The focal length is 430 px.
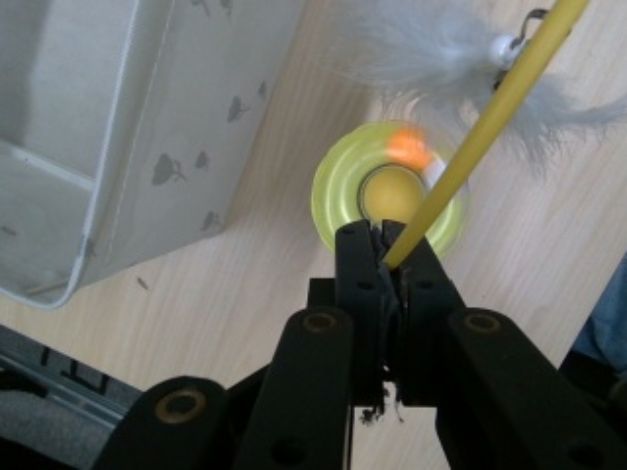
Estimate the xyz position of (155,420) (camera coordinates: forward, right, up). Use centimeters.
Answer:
(5.6, -2.0, -2.4)

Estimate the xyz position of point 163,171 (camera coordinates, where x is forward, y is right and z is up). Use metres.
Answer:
(0.243, -0.083, 0.036)

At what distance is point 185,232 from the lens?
1.033 feet

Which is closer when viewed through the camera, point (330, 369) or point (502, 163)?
point (330, 369)

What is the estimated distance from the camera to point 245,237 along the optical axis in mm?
392

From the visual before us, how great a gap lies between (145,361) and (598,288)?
1.395 ft

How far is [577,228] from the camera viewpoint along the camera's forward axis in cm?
33.2

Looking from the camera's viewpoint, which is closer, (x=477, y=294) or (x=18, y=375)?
(x=477, y=294)

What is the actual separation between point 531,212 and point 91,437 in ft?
4.439

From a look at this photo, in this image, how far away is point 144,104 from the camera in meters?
0.201

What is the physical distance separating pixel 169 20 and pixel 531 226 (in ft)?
0.979

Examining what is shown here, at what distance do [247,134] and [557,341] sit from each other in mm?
313

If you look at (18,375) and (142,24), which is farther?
(18,375)

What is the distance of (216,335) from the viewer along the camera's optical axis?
16.41 inches

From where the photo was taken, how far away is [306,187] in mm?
372

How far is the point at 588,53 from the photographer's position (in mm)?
308

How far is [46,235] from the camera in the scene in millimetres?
283
